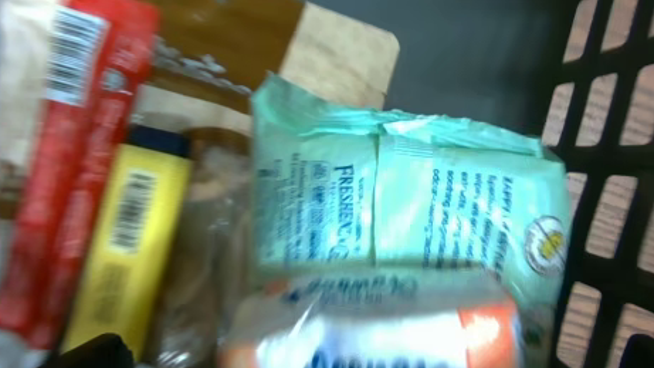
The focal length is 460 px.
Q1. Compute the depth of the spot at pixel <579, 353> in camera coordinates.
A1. 13.3 cm

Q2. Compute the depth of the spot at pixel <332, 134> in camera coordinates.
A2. 10.4 cm

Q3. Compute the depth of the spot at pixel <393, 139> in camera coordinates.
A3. 10.1 cm

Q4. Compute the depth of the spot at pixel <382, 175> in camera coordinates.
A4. 9.8 cm

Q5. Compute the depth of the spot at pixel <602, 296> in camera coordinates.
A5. 13.0 cm

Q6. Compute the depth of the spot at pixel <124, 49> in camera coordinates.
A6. 17.3 cm

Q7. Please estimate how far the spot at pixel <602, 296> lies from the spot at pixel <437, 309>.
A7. 8.2 cm

